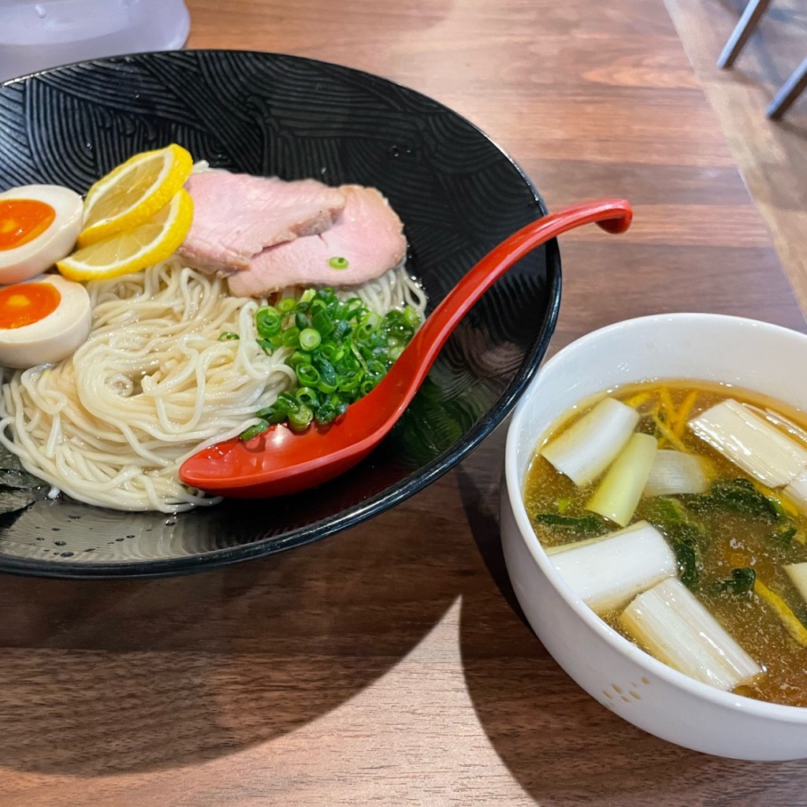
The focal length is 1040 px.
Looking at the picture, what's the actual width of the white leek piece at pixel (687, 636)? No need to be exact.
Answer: 2cm
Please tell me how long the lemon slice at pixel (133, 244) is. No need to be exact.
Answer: 5cm
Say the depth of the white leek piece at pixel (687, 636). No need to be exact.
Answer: 28cm
